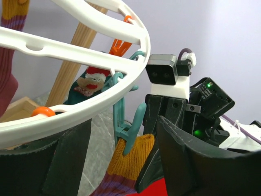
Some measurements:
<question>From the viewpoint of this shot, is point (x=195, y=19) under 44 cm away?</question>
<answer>no</answer>
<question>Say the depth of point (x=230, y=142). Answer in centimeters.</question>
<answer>35.1 cm</answer>
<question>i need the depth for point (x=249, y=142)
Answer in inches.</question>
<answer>14.7 in</answer>
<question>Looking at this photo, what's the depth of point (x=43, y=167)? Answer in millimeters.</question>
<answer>70 mm</answer>
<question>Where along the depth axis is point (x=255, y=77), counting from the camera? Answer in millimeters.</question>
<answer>682 mm</answer>
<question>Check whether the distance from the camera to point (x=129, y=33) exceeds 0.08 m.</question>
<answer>yes</answer>
